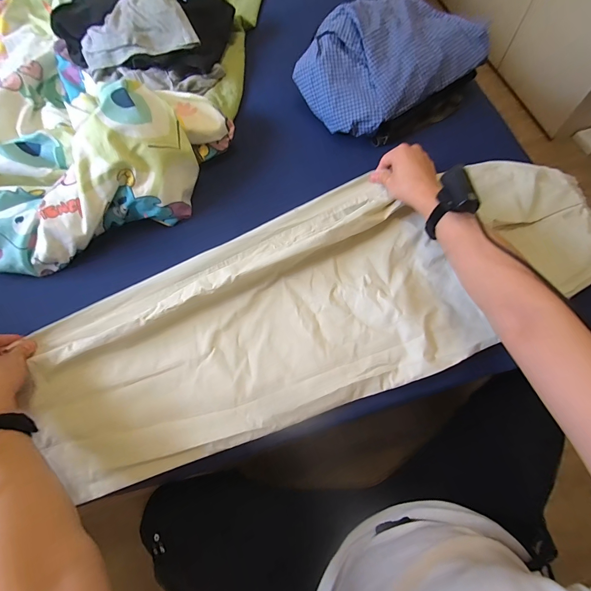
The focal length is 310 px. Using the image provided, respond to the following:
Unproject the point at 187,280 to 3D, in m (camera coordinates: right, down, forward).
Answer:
(-0.184, -0.023, 0.551)

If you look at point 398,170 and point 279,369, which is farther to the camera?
point 398,170

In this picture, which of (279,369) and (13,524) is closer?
(13,524)

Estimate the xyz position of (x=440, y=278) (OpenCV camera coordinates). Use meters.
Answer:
(0.251, -0.028, 0.528)

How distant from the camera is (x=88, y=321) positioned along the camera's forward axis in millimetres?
540

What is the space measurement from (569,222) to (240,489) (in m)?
0.812

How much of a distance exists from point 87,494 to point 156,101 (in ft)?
2.010

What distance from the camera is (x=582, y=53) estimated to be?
1.161 m

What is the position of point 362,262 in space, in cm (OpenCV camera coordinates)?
(11.9, -5.5, 54.1)

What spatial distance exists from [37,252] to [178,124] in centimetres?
31.6

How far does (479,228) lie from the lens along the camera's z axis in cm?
39.2

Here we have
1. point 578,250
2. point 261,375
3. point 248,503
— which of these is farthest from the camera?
point 248,503

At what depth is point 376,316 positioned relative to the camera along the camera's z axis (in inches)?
19.55

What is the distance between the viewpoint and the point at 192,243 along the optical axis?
752 millimetres

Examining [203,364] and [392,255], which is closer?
[203,364]

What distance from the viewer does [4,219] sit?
20.99 inches

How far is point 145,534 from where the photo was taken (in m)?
0.554

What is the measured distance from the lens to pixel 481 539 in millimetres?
403

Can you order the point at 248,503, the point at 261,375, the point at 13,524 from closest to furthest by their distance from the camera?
the point at 13,524 → the point at 261,375 → the point at 248,503

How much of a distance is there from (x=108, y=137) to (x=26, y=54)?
0.554m

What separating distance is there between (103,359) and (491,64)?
198.0 cm

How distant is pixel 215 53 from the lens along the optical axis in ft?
2.428

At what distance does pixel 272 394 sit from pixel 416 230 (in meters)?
0.371
